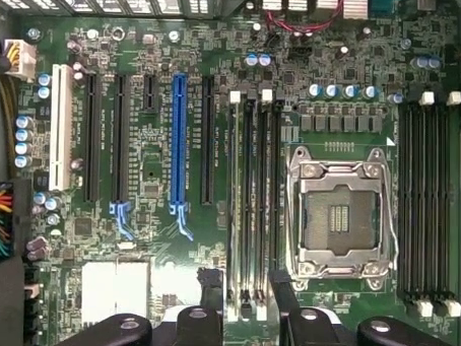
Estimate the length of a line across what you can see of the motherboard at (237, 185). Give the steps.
Real span ~ 30.7 cm
Edges: (34, 194), (457, 176)
Span in the image = sqrt((457 - 34)**2 + (194 - 176)**2) = 423 px
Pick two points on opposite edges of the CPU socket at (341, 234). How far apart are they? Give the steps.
Real span ~ 8.3 cm
Edges: (341, 161), (341, 277)
Span in the image = 277 - 161 = 116 px
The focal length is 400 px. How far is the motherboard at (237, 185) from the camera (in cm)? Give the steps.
Depth = focal length * real span / span in the image = 400 * 30.7 / 423 = 29.0 cm
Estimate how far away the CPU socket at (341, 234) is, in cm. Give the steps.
Depth = focal length * real span / span in the image = 400 * 8.3 / 116 = 28.6 cm
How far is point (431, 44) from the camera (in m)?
0.299
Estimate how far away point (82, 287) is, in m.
0.274
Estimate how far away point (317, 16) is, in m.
0.286
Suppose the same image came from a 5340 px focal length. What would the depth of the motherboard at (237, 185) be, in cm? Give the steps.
Depth = focal length * real span / span in the image = 5340 * 30.7 / 423 = 387.6 cm
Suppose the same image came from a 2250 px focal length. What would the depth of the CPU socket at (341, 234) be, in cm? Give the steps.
Depth = focal length * real span / span in the image = 2250 * 8.3 / 116 = 161.0 cm
